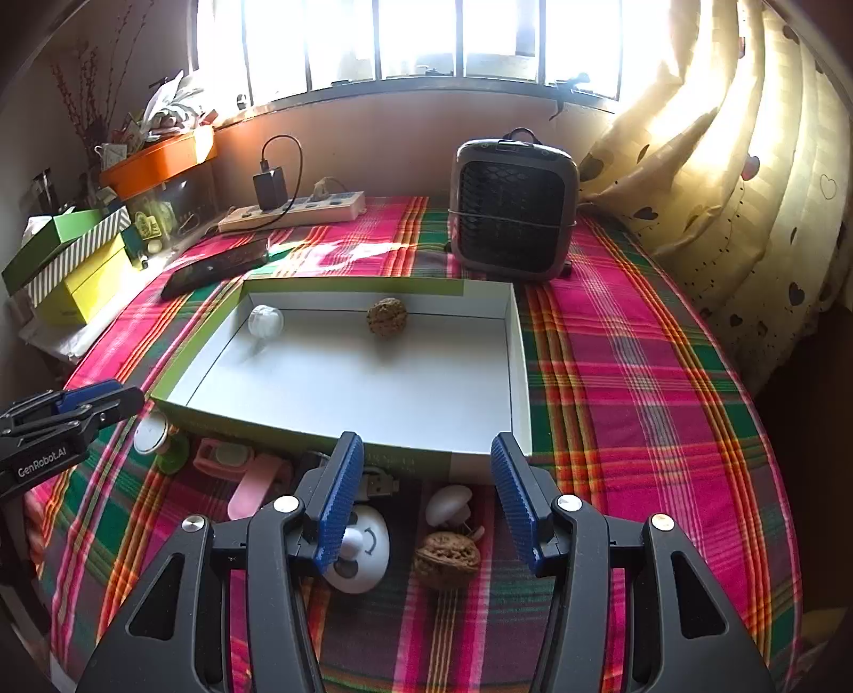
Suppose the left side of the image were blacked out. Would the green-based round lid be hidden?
Yes.

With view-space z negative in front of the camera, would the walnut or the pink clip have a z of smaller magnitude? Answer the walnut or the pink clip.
The pink clip.

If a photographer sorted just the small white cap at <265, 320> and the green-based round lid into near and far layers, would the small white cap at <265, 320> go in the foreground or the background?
The background.

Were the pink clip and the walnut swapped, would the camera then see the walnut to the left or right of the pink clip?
Left.

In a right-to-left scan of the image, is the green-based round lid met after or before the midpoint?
After.

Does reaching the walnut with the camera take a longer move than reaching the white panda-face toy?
Yes.

